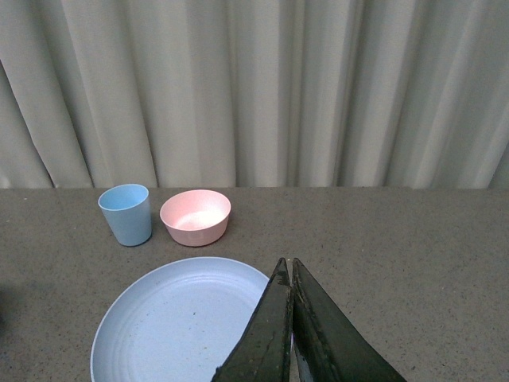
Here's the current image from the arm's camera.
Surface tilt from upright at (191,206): 27°
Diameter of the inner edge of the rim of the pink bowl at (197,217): 11.1 cm
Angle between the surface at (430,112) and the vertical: 0°
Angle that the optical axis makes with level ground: 31°
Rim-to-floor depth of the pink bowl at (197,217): 4.3 cm
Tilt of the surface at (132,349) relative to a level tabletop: 3°
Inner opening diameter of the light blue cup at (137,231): 7.1 cm
